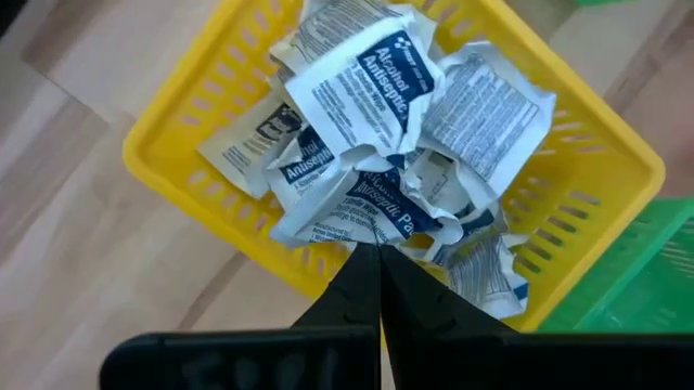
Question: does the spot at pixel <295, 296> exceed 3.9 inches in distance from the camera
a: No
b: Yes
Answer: b: Yes

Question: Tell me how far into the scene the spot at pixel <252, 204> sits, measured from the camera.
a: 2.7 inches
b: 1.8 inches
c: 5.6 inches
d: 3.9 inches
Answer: c: 5.6 inches

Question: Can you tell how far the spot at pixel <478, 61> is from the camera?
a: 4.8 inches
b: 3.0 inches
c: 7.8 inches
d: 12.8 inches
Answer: a: 4.8 inches

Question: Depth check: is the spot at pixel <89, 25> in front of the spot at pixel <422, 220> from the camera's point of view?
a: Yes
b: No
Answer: b: No

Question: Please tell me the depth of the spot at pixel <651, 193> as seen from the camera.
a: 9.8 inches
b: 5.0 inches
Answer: b: 5.0 inches

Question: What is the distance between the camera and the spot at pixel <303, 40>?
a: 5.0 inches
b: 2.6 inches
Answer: a: 5.0 inches

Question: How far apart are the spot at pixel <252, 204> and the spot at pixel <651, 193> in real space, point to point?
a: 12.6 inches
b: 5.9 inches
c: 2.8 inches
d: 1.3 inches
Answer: b: 5.9 inches

